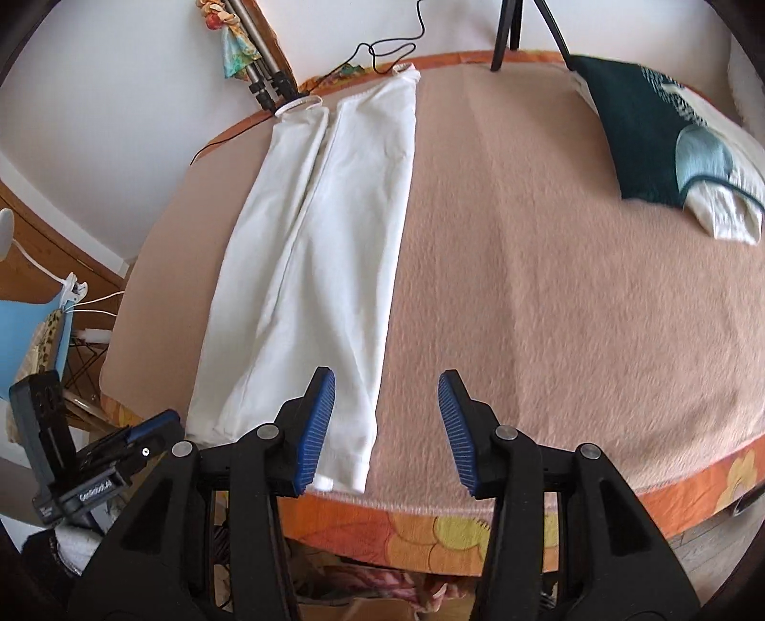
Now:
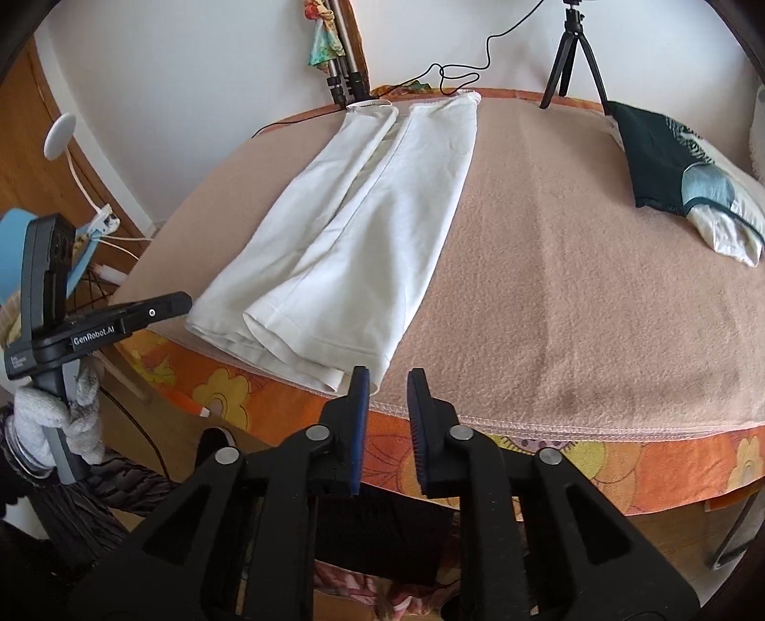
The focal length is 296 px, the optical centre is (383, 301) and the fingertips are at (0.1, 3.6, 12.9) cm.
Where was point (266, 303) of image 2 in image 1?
[228, 410]
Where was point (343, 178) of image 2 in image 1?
[286, 216]
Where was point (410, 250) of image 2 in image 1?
[353, 320]
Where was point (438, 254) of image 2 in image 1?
[387, 321]
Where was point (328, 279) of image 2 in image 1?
[276, 365]
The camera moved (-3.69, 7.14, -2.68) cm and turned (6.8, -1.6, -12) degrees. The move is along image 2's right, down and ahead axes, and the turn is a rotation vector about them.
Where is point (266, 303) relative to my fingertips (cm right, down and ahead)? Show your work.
Match in image 1: (228, 410)
Lens distortion: too large to triangulate
Depth by eye ≈ 18.6 cm
Right of the camera ≈ -7.8 cm
Down from the camera ≈ 0.1 cm
Offset = (right, down, depth) − fingertips = (-7.8, 0.1, 18.6) − (0.1, 3.6, 12.9) = (-7.9, -3.5, 5.7) cm
Is that point where the fingertips would close? no
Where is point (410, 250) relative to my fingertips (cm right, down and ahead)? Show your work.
Match in image 1: (353, 320)
Lens distortion: small
Corrected for the turn = (353, 320) rotated by (-6.8, 1.6, 12) degrees = (354, 349)
Parallax in y = 349 − 250 = 99 px
Pixels from centre = 349 − 301 = 48 px
Depth = (focal length × move down − pixels from centre × move ahead) ÷ parallax = (296 × 7.14 − 48 × (-2.68)) ÷ 99 = (2113.44 − (-128.64)) ÷ 99 = 2242.08 ÷ 99 = 22.6 cm
Right of the camera = (x − centre x) × depth ÷ focal length = (410 − 383) × 22.6 ÷ 296 = 2.1 cm
Down from the camera = (y − centre y) × depth ÷ focal length = (250 − 301) × 22.6 ÷ 296 = -3.9 cm
Offset = (right, down, depth) − fingertips = (2.1, -3.9, 22.6) − (0.1, 3.6, 12.9) = (2.0, -7.5, 9.7) cm
Is that point where the fingertips would close? no
